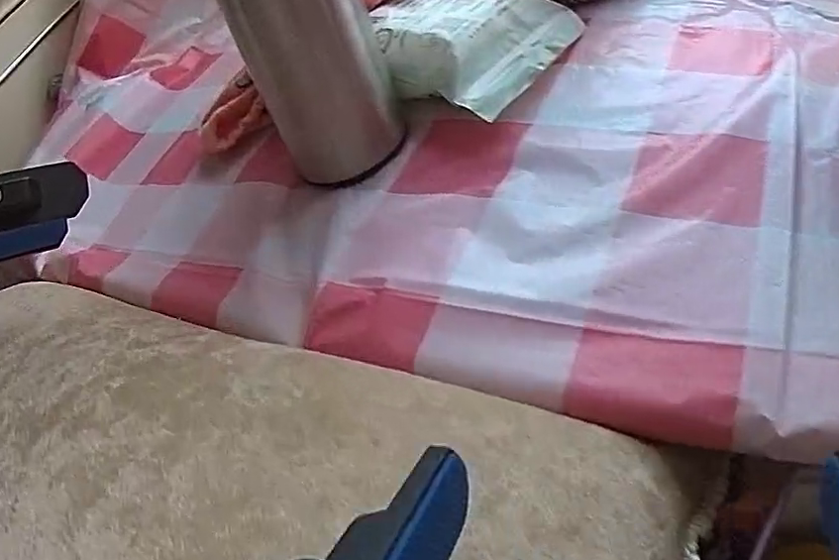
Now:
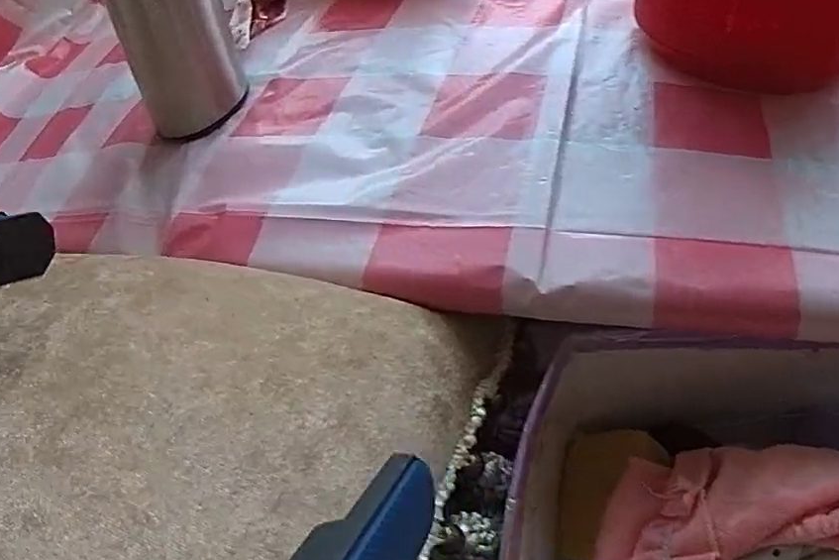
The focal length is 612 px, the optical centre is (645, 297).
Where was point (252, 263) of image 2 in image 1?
[421, 367]
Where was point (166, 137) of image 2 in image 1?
[309, 181]
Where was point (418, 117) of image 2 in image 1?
[618, 186]
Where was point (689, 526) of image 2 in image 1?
out of view
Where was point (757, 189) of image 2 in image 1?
out of view
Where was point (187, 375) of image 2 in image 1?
hidden
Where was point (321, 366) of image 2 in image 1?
[526, 539]
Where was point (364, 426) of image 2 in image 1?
out of view
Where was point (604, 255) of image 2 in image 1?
out of view
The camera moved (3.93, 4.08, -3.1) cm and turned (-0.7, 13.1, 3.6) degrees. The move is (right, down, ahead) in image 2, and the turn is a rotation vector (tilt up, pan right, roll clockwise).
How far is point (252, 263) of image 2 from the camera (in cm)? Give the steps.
Match in image 1: (421, 367)
Lens distortion: too large to triangulate
Depth ≈ 21.2 cm
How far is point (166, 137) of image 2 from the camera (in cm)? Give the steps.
Match in image 1: (309, 181)
Lens distortion: too large to triangulate
Depth ≈ 25.3 cm
